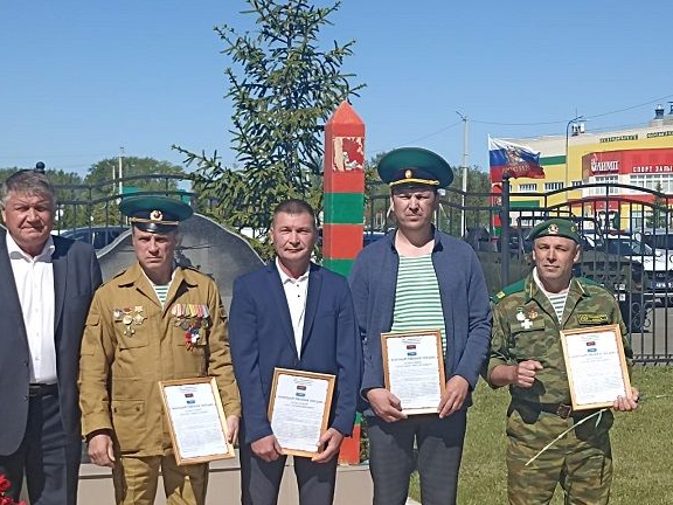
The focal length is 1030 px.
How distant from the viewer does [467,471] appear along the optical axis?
8.04 metres

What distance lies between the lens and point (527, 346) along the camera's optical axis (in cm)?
476

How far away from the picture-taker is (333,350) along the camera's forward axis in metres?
4.51

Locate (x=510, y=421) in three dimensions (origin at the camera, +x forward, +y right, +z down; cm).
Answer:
(488, 82, 80)

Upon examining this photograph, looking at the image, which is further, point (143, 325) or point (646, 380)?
point (646, 380)

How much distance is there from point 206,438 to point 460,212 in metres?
8.13

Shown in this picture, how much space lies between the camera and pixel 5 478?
4.16 metres

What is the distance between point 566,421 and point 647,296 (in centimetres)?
1286

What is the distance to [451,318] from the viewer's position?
458cm

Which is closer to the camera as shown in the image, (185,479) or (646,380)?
(185,479)

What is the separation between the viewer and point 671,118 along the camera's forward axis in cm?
7740

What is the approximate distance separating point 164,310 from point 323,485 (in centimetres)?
104

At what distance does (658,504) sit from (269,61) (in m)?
4.33

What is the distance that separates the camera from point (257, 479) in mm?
4490

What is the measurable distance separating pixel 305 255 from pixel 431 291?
596mm

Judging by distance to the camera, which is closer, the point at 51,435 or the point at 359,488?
the point at 51,435

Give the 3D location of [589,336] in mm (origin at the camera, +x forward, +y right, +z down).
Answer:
(4632, 1139, 376)

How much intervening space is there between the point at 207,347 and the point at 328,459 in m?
0.73

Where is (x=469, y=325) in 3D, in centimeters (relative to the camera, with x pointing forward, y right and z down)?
(465, 60, 33)

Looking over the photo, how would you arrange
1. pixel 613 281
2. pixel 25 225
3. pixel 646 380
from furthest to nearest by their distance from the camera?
pixel 613 281 > pixel 646 380 > pixel 25 225

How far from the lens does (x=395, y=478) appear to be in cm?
463

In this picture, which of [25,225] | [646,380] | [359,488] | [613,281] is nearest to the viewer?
[25,225]

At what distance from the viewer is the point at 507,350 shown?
482 cm
